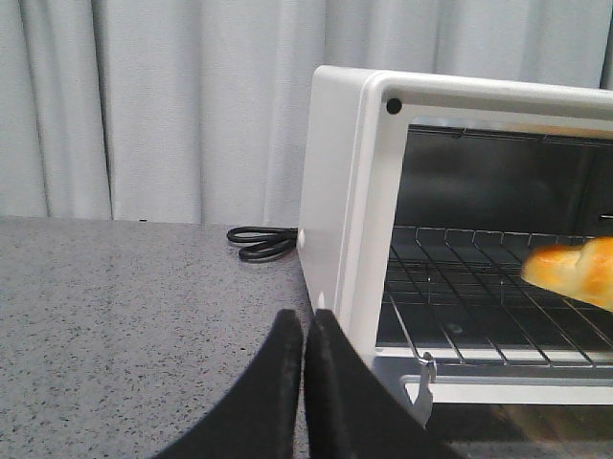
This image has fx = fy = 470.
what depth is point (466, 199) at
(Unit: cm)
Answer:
Roughly 47.8 cm
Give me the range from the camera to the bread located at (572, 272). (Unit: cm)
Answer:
Roughly 28.6 cm
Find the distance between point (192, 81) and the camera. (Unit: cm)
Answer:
Roughly 55.8 cm
